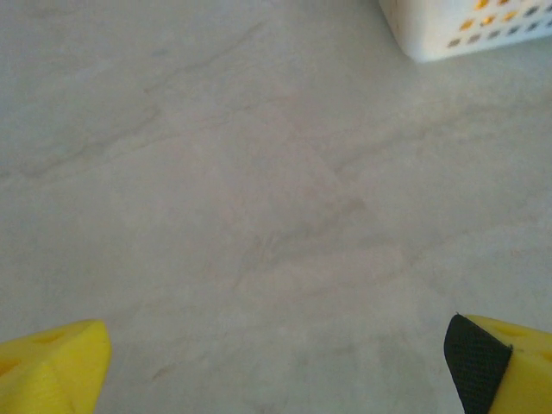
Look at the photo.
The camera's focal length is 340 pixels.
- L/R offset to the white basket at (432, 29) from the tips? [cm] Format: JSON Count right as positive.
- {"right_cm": 8.1}
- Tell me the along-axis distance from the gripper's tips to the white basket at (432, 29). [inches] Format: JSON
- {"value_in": 5.1}
